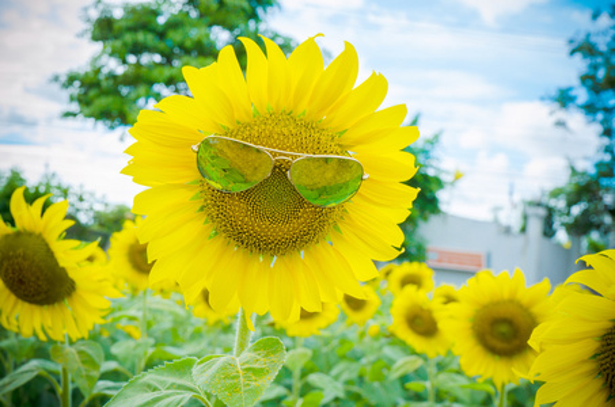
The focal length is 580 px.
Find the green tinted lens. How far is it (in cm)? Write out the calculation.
Pixel: (232, 164)
Endpoints: (197, 156), (270, 171)
Size in pixels = √((270 - 197)² + (171 - 156)²) = 75 px
Physical size ≈ 6.2 cm
Distance from the camera = focal length × physical size / size in pixels = 580 × 6.2 / 75 = 47.9 cm
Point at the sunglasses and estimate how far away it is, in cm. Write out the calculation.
Pixel: (261, 162)
Endpoints: (197, 158), (367, 178)
Size in pixels = √((367 - 197)² + (178 - 158)²) = 171 px
Physical size ≈ 14.1 cm
Distance from the camera = focal length × physical size / size in pixels = 580 × 14.1 / 171 = 47.8 cm
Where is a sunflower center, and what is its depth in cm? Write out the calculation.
Pixel: (274, 194)
Endpoints: (254, 253), (299, 118)
Size in pixels = √((299 - 254)² + (253 - 118)²) = 142 px
Physical size ≈ 12.8 cm
Distance from the camera = focal length × physical size / size in pixels = 580 × 12.8 / 142 = 52.3 cm
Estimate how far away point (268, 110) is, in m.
0.507
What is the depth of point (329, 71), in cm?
49.2
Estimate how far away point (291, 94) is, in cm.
50.0
